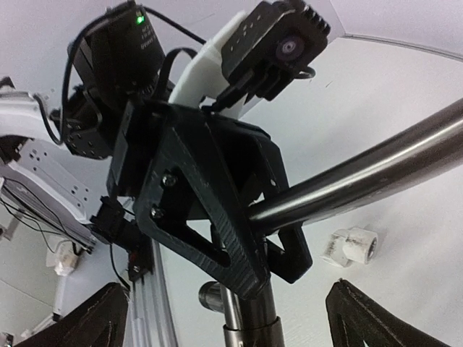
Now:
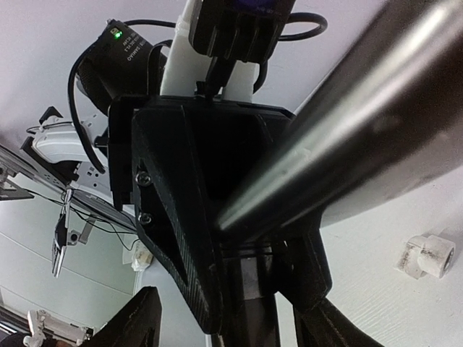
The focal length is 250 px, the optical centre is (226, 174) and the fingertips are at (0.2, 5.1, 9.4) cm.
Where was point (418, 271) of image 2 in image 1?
[344, 259]
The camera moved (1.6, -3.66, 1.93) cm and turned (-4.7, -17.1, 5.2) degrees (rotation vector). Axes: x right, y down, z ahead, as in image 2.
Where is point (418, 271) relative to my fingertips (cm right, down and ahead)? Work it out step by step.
Match in image 1: (344, 259)
Lens distortion: too large to triangulate
Depth by eye ≈ 18.6 cm
Right of the camera ≈ 19.3 cm
Down from the camera ≈ 9.8 cm
From the fingertips = (right, down, depth) - fingertips = (19.3, 9.8, 18.6) - (0.2, 5.1, 9.4) = (19.1, 4.7, 9.2) cm
If I closed now, would that point be between the fingertips? no
